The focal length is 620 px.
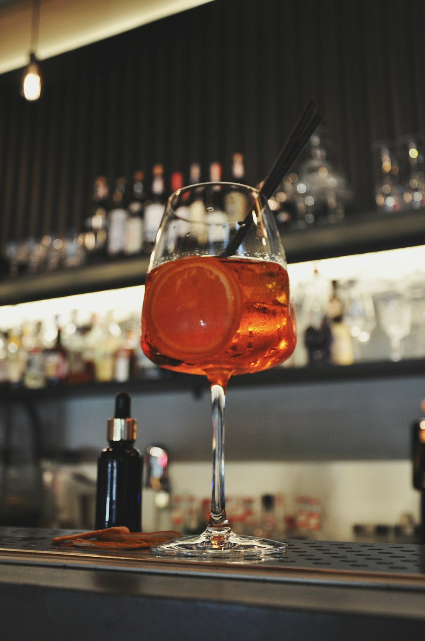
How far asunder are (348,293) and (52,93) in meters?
2.14

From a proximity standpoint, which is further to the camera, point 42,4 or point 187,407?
point 42,4

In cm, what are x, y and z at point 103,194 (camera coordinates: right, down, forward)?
(-51, -59, 292)

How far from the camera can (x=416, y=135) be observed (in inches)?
93.0

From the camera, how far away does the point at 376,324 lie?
2299 mm

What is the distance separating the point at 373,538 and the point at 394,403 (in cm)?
49

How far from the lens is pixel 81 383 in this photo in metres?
2.54

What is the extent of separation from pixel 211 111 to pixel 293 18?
54cm

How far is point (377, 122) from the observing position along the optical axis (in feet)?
8.00

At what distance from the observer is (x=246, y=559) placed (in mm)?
503

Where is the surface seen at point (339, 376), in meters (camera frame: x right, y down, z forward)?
(0.43, 0.19, 2.13)

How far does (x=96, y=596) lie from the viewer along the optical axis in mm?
381

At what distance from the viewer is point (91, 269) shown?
8.14 ft

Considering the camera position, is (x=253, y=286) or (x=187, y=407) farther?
(x=187, y=407)

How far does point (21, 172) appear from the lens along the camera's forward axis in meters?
3.42

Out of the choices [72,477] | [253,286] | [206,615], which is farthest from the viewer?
[72,477]

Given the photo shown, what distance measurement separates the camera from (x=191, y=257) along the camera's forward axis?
0.66 metres

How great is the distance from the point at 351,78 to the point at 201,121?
2.32ft

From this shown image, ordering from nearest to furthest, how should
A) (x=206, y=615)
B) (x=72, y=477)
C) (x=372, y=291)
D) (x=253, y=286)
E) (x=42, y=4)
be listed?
(x=206, y=615) → (x=253, y=286) → (x=372, y=291) → (x=72, y=477) → (x=42, y=4)

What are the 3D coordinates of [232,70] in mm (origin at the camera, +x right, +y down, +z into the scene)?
(91, -1150, 2861)

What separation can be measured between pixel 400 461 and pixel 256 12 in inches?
82.1

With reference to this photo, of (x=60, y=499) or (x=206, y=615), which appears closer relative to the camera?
(x=206, y=615)

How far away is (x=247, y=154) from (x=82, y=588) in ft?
8.16
